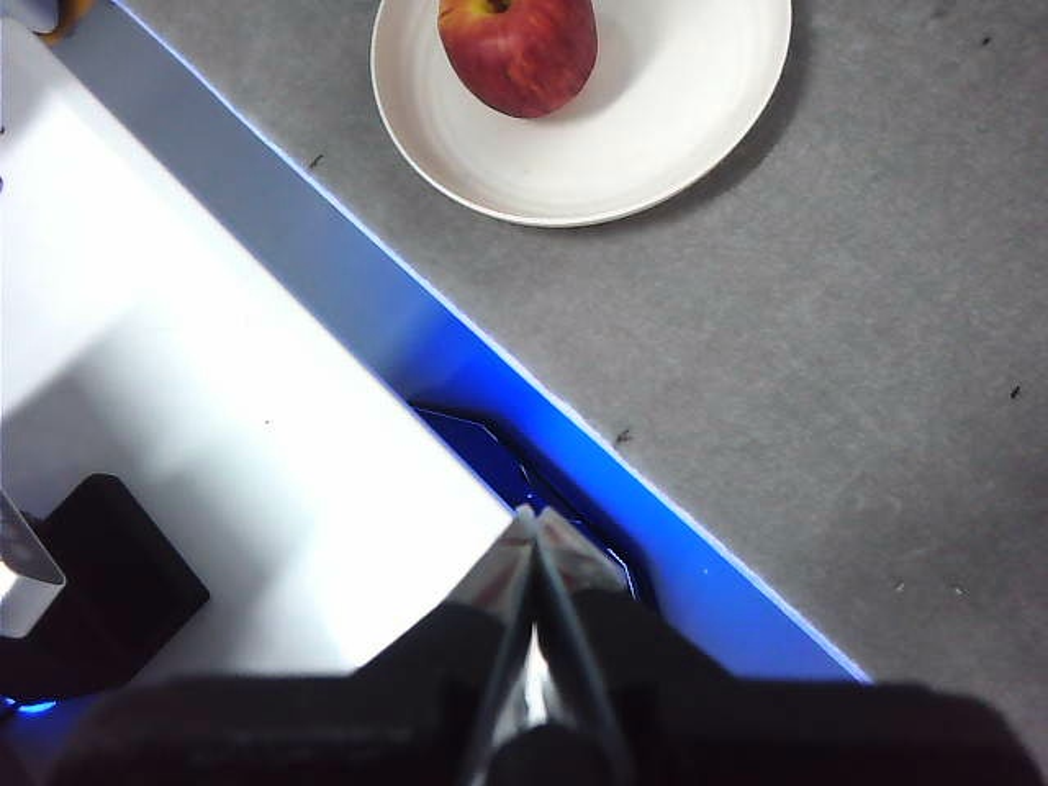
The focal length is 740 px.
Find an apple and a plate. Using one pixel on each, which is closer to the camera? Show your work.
Apple: at (521, 56), depth ≈ 32.0 cm
Plate: at (690, 69), depth ≈ 36.1 cm
Compare the depths: 32.0 < 36.1
Answer: apple
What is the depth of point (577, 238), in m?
0.359
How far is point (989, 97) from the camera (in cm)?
33.4
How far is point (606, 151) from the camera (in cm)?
36.1
